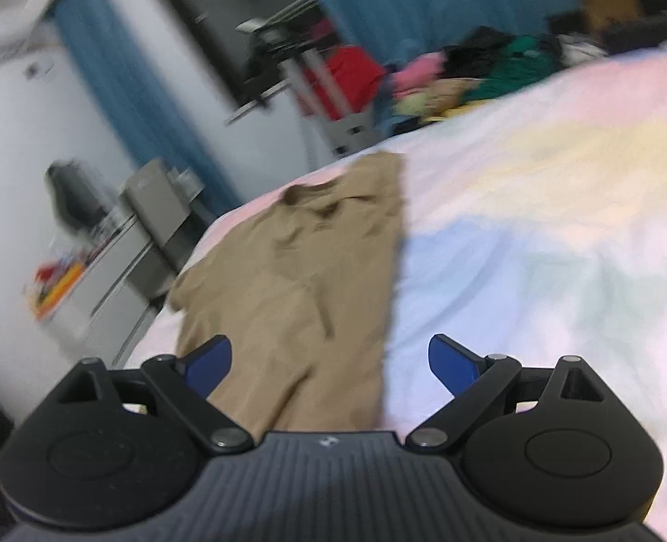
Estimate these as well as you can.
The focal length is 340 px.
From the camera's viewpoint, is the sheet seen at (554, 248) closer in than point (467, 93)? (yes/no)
yes

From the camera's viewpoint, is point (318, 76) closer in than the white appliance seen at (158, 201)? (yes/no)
yes

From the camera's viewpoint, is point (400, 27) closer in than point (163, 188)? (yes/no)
yes

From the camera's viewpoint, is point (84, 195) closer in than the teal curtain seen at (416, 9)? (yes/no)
no

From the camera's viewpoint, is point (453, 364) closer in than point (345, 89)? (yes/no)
yes

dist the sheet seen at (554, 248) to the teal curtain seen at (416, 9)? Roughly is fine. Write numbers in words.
one hundred forty-six centimetres

